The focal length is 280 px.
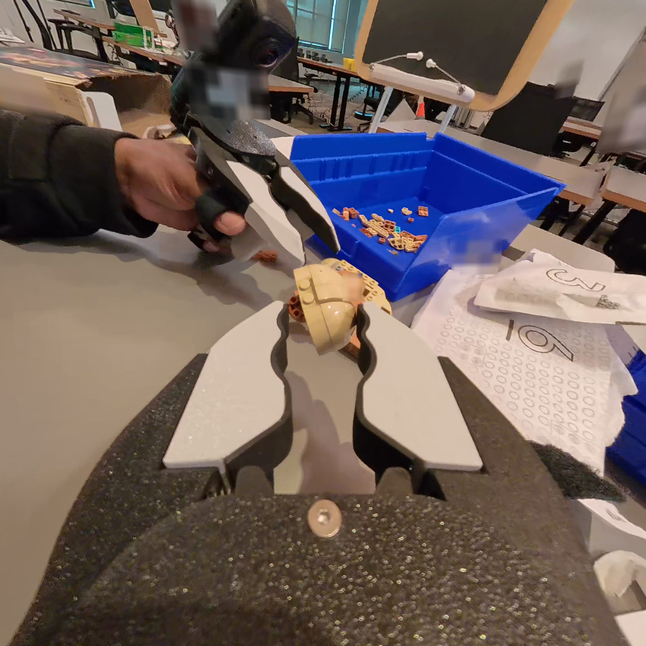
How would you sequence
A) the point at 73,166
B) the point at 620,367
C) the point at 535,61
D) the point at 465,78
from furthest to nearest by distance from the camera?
the point at 465,78, the point at 535,61, the point at 73,166, the point at 620,367

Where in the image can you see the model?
(369, 284)

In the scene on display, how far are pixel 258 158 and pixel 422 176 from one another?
0.359 m

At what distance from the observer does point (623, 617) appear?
0.154m

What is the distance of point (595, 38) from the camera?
4413 mm

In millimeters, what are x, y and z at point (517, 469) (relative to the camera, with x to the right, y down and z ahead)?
(43, 32, 62)

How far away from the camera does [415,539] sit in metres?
0.047

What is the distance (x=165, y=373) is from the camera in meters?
0.203

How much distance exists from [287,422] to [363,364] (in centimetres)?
4.2

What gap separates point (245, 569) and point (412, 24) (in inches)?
28.52

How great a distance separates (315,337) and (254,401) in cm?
5.5

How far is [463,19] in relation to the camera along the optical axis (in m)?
0.438

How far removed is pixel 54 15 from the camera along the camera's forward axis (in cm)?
399.1

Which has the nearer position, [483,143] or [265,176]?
[265,176]

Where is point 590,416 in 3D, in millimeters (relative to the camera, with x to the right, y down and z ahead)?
(169, 59, 176)

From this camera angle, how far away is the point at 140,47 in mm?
2886

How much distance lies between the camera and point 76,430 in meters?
0.168

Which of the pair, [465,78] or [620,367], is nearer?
[620,367]
